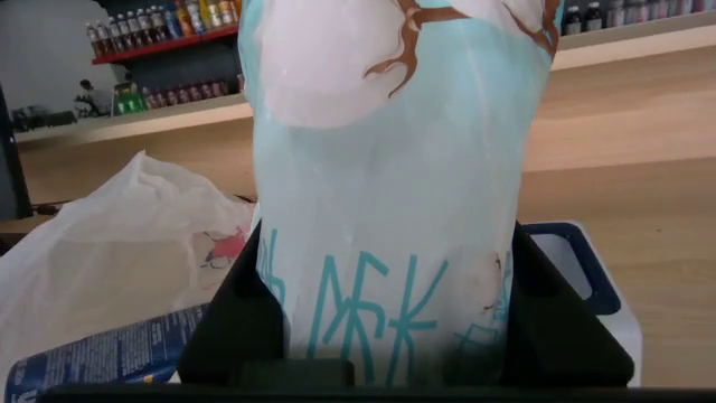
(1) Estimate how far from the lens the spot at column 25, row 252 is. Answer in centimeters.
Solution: 27.7cm
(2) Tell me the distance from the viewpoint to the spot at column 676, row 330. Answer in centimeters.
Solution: 26.9cm
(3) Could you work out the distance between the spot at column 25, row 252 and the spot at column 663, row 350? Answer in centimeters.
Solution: 47.3cm
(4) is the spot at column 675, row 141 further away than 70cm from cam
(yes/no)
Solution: no
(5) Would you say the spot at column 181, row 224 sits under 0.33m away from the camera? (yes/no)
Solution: no
